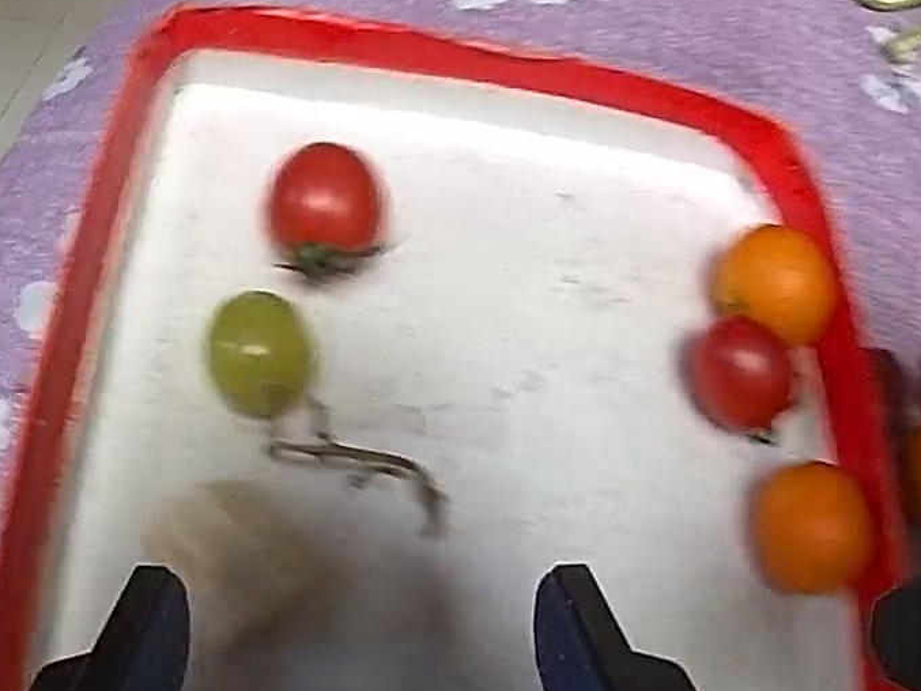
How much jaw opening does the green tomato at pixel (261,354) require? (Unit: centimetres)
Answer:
2.4 cm
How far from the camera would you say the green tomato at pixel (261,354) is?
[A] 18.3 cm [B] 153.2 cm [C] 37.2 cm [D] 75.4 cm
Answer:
A
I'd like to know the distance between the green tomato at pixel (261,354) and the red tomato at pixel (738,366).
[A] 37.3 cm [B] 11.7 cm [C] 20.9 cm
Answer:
B
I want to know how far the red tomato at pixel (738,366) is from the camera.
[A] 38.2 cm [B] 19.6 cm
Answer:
B
